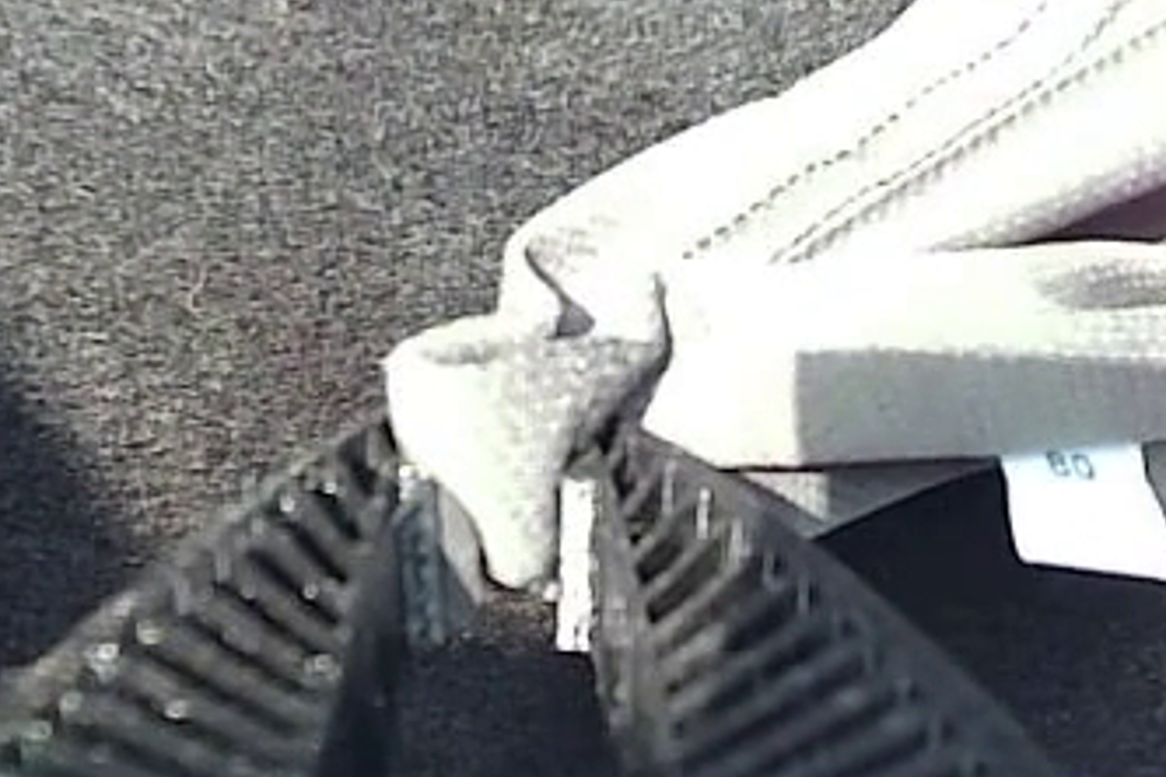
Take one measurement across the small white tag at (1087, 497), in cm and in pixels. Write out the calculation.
Physical size ≈ 1.2 cm
Opposite edges: (1084, 448), (1092, 570)
Size in the image = √((1092 - 1084)² + (570 - 448)²) = 122 px
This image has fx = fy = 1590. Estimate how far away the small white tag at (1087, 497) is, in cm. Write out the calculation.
Depth = focal length × physical size / size in the image = 1590 × 1.2 / 122 = 15.6 cm
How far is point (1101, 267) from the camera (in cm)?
15.1
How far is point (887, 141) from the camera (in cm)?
15.0
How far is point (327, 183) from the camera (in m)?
0.168
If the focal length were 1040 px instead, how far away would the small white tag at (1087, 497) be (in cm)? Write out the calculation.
Depth = focal length × physical size / size in the image = 1040 × 1.2 / 122 = 10.2 cm
